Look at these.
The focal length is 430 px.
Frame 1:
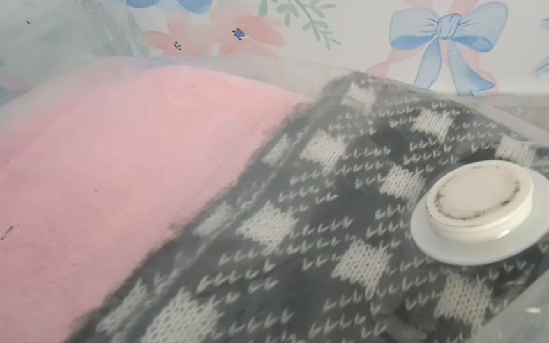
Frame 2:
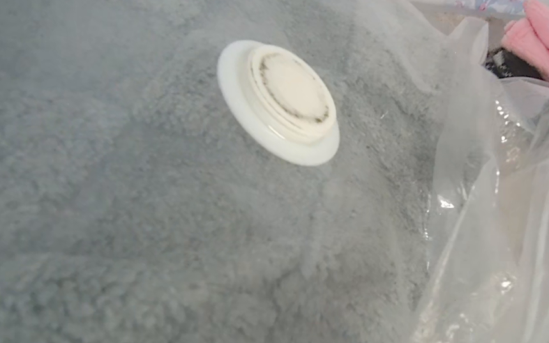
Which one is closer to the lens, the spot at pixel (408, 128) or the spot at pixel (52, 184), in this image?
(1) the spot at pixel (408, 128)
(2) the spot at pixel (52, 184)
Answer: 2
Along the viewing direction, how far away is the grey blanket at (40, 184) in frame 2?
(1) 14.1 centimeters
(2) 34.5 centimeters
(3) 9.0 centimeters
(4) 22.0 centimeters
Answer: 1
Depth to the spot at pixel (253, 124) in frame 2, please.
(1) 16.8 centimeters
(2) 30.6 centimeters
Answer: 1
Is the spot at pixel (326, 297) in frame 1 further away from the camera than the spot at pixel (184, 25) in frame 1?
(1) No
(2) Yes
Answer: 1
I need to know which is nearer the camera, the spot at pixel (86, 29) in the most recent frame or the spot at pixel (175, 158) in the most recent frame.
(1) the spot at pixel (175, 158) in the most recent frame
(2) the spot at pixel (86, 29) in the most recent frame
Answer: 1
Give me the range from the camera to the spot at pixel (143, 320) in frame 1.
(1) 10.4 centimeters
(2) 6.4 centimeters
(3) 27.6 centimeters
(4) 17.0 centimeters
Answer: 4
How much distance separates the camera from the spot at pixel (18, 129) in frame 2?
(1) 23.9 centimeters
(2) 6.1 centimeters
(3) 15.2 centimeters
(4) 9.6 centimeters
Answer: 3
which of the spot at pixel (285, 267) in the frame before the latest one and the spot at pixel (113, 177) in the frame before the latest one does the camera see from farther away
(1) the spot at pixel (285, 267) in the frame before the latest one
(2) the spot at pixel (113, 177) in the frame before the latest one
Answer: 2
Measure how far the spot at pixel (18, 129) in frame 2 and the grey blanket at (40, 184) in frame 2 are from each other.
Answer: 2.1 centimeters
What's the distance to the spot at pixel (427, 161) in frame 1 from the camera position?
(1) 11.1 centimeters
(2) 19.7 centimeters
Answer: 2
